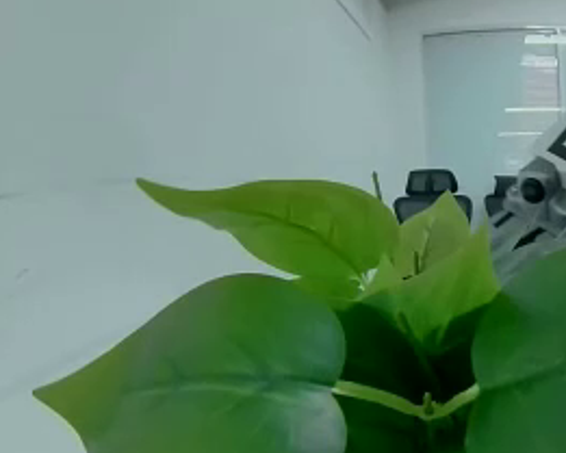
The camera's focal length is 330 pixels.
Camera-to-spot at pixel 410,165 range?
(A) 2.4 m (B) 4.9 m
=> (A) 2.4 m
Estimate how far from the lens the spot at pixel 317,35 is.
(A) 0.7 m (B) 1.5 m
=> (B) 1.5 m
How far is the spot at pixel 198,269 from the spot at pixel 144,317?
(A) 0.1 m (B) 0.2 m
=> (B) 0.2 m
What distance is the spot at pixel 387,157 from the camera at?
(A) 8.6 m (B) 4.5 m (C) 16.5 m (D) 2.3 m
=> (D) 2.3 m
Which is closer: the spot at pixel 506,113, the spot at pixel 144,317?
(A) the spot at pixel 144,317 (B) the spot at pixel 506,113
=> (A) the spot at pixel 144,317
How far back from the lens is the spot at pixel 384,40?
(A) 4.8 m (B) 3.4 m (C) 6.8 m (D) 2.4 m
=> (D) 2.4 m
